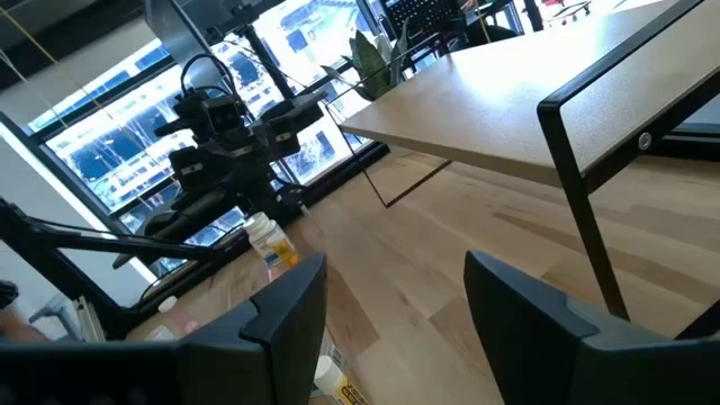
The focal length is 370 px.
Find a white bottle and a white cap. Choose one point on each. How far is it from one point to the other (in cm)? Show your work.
White bottle: pixel (271, 242), depth: about 58.4 cm
White cap: pixel (329, 375), depth: about 27.6 cm
Gap across the image: about 14.1 cm
Depth gap = 58.4 - 27.6 = 30.8 cm
Distance = sqrt(gap across the image^2 + depth gap^2) = sqrt(14.1^2 + 30.8^2) = 33.9 cm
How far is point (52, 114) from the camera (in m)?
2.776
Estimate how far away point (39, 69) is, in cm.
269.5
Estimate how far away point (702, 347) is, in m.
0.040
